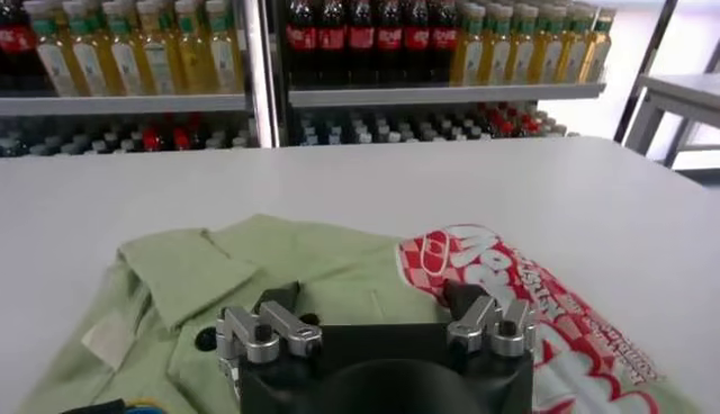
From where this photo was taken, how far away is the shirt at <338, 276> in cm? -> By my estimate, the shirt at <338, 276> is 26.1 cm from the camera.
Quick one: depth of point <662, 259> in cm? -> Point <662, 259> lies at roughly 29.5 cm from the camera.
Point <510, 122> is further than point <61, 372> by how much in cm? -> In this image, point <510, 122> is behind point <61, 372> by roughly 96.3 cm.
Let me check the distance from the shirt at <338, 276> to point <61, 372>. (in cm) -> The estimated distance from point <61, 372> to the shirt at <338, 276> is 16.2 cm.
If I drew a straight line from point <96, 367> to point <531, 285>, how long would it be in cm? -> distance from point <96, 367> to point <531, 285> is roughly 25.2 cm
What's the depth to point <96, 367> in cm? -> The distance between the lens and point <96, 367> is 20.1 cm.
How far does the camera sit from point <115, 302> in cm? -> Point <115, 302> has a depth from the camera of 24.2 cm.
